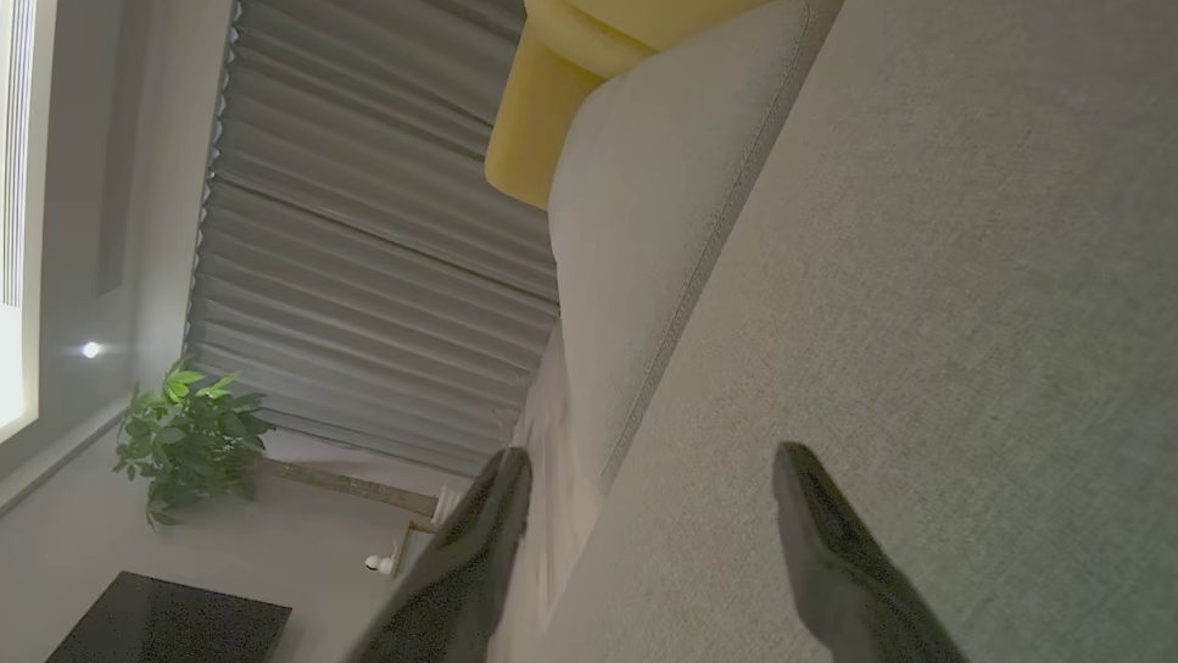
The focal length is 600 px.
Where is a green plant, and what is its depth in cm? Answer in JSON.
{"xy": [190, 430], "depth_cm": 292.2}
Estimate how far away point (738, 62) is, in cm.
56.9
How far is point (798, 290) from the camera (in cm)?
26.3
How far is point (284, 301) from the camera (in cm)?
359.5
